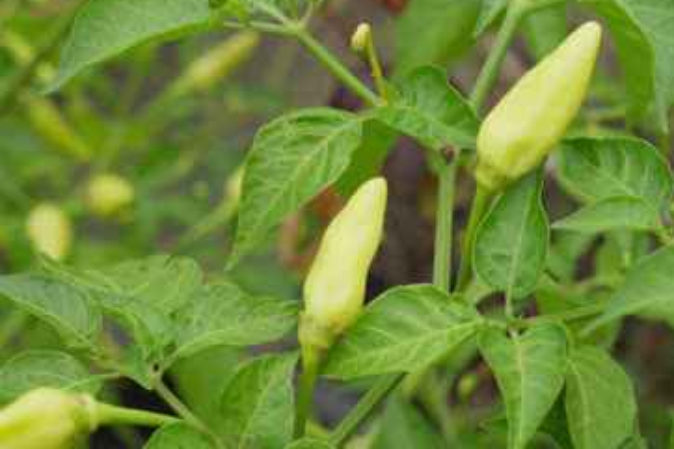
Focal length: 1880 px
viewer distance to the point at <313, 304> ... 425 mm.
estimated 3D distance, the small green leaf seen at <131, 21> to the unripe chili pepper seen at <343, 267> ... 77 mm.
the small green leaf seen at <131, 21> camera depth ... 441 mm.
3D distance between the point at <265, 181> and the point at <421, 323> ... 55 mm.
